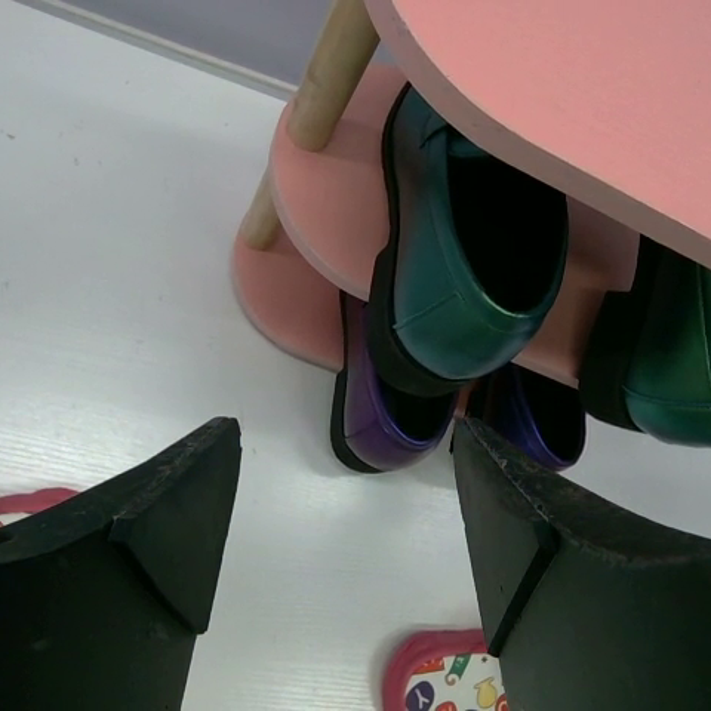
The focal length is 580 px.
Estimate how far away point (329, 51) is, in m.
0.292
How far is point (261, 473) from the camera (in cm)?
50.2
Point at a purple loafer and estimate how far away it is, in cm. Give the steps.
Pixel: (531, 408)
Edges: (477, 387), (583, 440)
Size in pixels = sqrt((583 - 477)^2 + (440 - 387)^2) = 119 px
Actual size: about 10.4 cm
Depth = focal length * actual size / size in pixels = 580 * 10.4 / 119 = 50.7 cm
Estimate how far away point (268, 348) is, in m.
0.530
